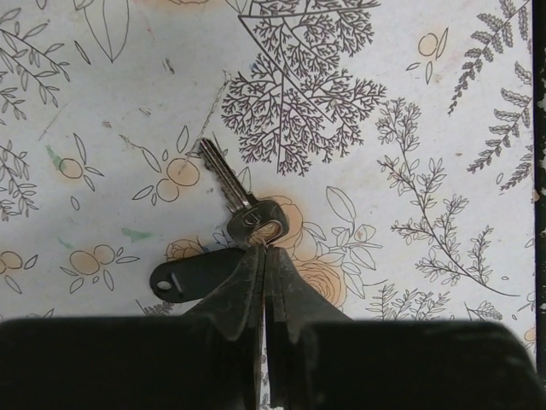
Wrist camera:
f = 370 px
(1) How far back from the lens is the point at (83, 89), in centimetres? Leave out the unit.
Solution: 12.7
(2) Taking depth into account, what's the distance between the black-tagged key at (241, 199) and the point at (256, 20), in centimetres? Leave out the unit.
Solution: 6.6
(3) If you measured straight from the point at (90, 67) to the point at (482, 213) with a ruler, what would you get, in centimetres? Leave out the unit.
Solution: 17.0
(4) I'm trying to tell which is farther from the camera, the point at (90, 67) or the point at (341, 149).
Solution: point at (341, 149)
